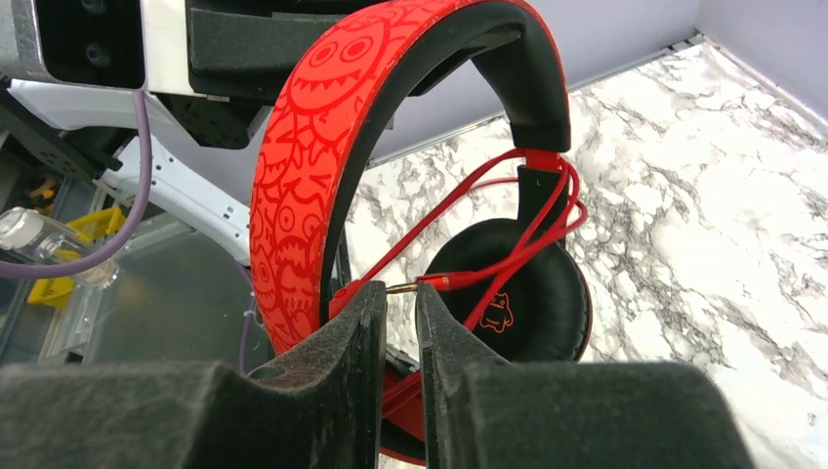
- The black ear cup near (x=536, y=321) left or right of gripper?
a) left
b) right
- b
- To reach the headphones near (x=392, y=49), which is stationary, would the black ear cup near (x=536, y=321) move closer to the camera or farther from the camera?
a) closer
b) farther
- a
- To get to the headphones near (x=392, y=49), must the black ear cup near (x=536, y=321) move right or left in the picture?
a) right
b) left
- b
